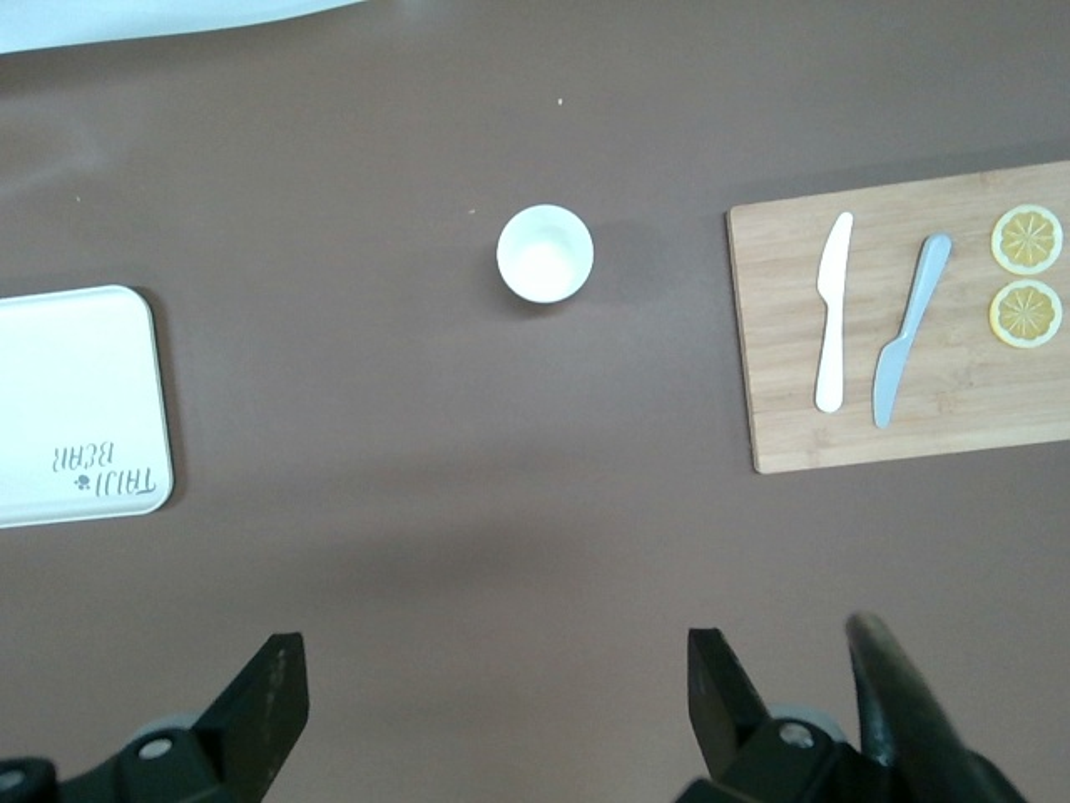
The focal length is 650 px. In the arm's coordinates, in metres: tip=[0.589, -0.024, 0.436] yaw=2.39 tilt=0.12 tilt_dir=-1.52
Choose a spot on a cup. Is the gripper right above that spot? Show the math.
Cup: pixel (544, 246)
Spot straight below the gripper: (562, 451)
Gap right in the image ≈ -0.013 m
Gap up in the image ≈ 0.181 m
Image right, in the arm's axes = (cos(yaw), sin(yaw)) = (cos(2.39), sin(2.39)) = (-0.731, 0.683)
Image up, in the arm's axes = (-sin(yaw), cos(yaw)) = (-0.683, -0.731)
Move = gap right × image right + gap up × image up = -0.013 × (-0.731, 0.683) + 0.181 × (-0.683, -0.731) = (-0.114, -0.141) m
Target = tip + move = (0.589, -0.024) + (-0.114, -0.141) = (0.475, -0.165) m
Length of the move = √((-0.114)² + (-0.141)²) = 0.181 m
Lined up (within 0.02 m)? 0.181 ≥ 0.02, so no
